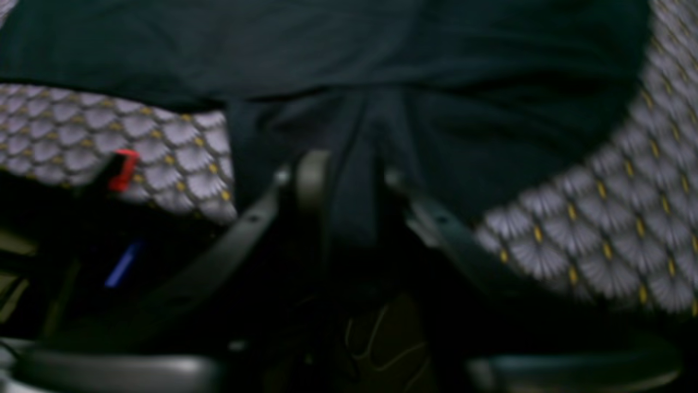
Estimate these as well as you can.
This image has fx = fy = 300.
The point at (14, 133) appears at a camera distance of 27.5 centimetres.
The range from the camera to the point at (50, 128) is 27.1 centimetres.
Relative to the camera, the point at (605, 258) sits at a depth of 18.1 centimetres.
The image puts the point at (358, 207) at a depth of 20.5 centimetres.
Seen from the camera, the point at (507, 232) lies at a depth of 19.1 centimetres.
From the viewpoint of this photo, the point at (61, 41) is 30.9 centimetres away.
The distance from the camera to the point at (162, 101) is 26.3 centimetres.
